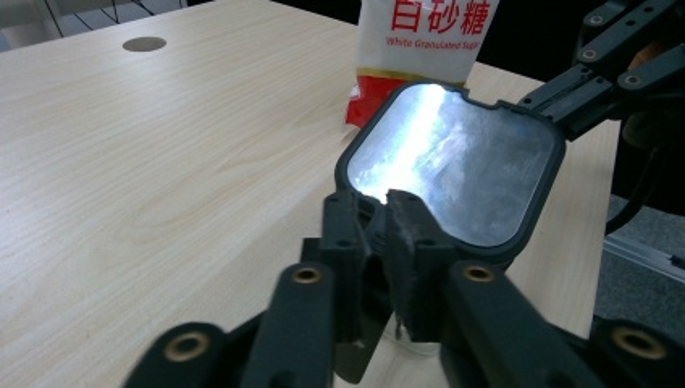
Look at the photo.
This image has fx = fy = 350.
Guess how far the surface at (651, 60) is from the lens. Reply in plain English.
Around 15.1 centimeters.
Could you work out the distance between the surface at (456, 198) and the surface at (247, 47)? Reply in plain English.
Looks like 39.7 centimeters.
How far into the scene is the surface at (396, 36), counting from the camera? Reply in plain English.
24.4 centimeters from the camera.
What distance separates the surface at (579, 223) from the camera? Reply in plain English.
It's about 25.5 centimeters away.
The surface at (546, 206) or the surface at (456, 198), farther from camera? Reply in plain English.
The surface at (546, 206) is farther.
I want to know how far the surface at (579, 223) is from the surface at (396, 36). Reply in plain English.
Just about 18.9 centimeters.
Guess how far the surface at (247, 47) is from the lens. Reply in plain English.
That's 43.8 centimeters.
